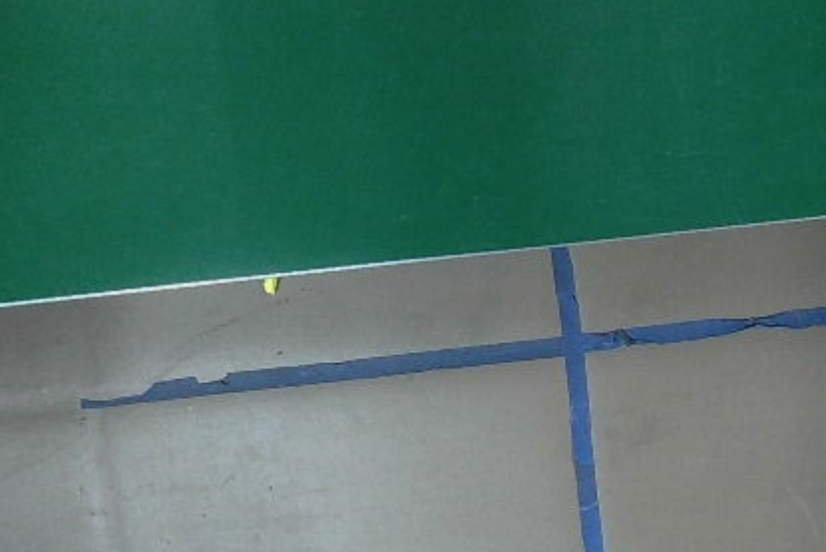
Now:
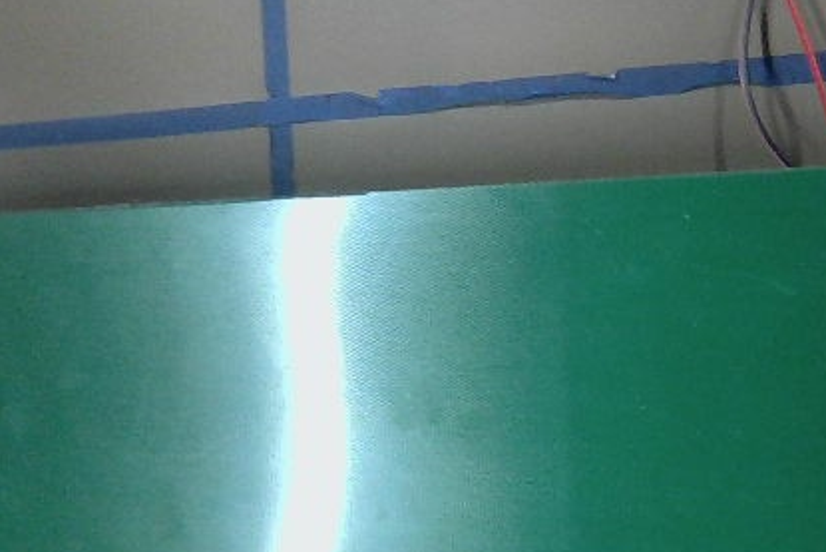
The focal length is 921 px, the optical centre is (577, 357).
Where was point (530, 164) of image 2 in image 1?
out of view
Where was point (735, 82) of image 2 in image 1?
out of view
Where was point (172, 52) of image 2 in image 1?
out of view
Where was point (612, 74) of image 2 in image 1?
out of view
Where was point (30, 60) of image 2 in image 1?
out of view
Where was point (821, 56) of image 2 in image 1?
out of view
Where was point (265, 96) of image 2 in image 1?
out of view
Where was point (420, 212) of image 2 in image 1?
out of view
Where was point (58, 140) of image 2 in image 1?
out of view
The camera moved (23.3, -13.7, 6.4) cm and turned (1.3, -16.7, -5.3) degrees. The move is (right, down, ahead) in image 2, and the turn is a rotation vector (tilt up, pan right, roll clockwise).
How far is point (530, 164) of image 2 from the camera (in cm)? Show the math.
Match in image 1: out of view, so can't triangulate
Depth ≈ 33.9 cm
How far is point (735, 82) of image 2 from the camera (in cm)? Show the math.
Match in image 1: out of view, so can't triangulate
Depth ≈ 31.4 cm
